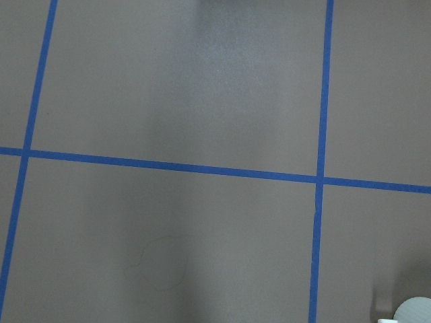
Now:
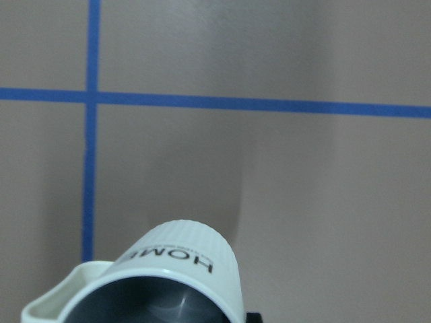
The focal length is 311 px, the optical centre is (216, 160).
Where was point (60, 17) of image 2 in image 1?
[300, 130]
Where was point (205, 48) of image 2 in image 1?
[388, 153]
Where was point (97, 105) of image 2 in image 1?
[324, 185]
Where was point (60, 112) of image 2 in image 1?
[299, 187]
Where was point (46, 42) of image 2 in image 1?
[291, 144]
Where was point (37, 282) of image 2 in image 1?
[282, 298]
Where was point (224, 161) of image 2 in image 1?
[401, 222]
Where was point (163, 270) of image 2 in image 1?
out of view
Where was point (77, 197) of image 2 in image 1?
[309, 242]
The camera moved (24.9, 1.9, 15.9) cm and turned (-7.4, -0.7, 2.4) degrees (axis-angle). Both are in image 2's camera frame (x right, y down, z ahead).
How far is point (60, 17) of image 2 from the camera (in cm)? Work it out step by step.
Same point in image 1: (300, 130)
Lens distortion: small
With the camera's turn undone = (300, 130) rotated by (7.4, 0.7, -2.4) degrees = (304, 85)
Shift in x = 304 - 60 = 244 px
Pixels from centre = 304 - 216 = 88 px
Depth = (focal length * move right - pixels from centre * move ahead) / shift = (311 * 24.9 - 88 * 15.9) / 244 = (7743.9 - 1399.2) / 244 = 6344.7 / 244 = 26.0 cm
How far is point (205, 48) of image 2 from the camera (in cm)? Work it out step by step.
Same point in image 1: (388, 153)
Lens distortion: small
With the camera's turn undone = (388, 153) rotated by (7.4, 0.7, -2.4) degrees = (394, 105)
Shift in x = 394 - 205 = 189 px
Pixels from centre = 394 - 216 = 178 px
Depth = (focal length * move right - pixels from centre * move ahead) / shift = (311 * 24.9 - 178 * 15.9) / 189 = (7743.9 - 2830.2) / 189 = 4913.7 / 189 = 26.0 cm
